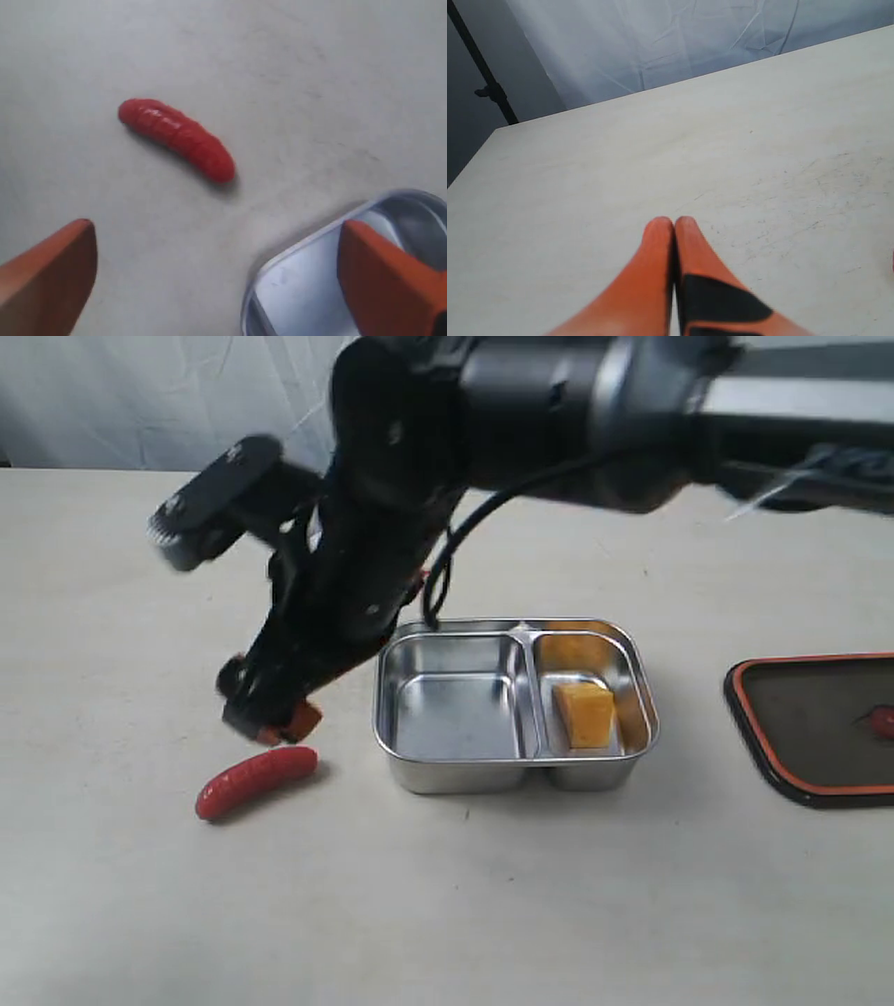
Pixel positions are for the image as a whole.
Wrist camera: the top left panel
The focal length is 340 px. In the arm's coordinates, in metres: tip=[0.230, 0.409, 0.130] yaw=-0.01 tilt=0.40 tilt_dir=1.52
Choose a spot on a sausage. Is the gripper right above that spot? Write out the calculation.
Sausage: at (178, 139)
Spot straight below the gripper: (214, 204)
Offset right in the image ≈ -0.025 m
Offset up in the image ≈ 0.047 m
Image right, in the arm's axes = (cos(yaw), sin(yaw)) = (cos(-0.01), sin(-0.01)) = (1.000, -0.010)
Image up, in the arm's axes = (-sin(yaw), cos(yaw)) = (0.010, 1.000)
Move = offset right × image right + offset up × image up = -0.025 × (1.000, -0.010) + 0.047 × (0.010, 1.000) = (-0.025, 0.047) m
Goal = tip + move = (0.230, 0.409) + (-0.025, 0.047) = (0.205, 0.456) m
Distance to move = √((-0.025)² + 0.047²) = 0.053 m
Lined up (within 0.02 m)? 0.053 ≥ 0.02, so no
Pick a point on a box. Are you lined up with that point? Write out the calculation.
Box: at (300, 251)
Spot straight below the gripper: (214, 204)
Offset right in the image ≈ 0.065 m
Offset up in the image ≈ -0.032 m
Image right, in the arm's axes = (cos(yaw), sin(yaw)) = (cos(-0.01), sin(-0.01)) = (1.000, -0.010)
Image up, in the arm's axes = (-sin(yaw), cos(yaw)) = (0.010, 1.000)
Move = offset right × image right + offset up × image up = 0.065 × (1.000, -0.010) + (-0.032) × (0.010, 1.000) = (0.065, -0.033) m
Goal = tip + move = (0.230, 0.409) + (0.065, -0.033) = (0.295, 0.376) m
Distance to move = √(0.065² + (-0.033)²) = 0.073 m
Lined up (within 0.02 m)? 0.073 ≥ 0.02, so no
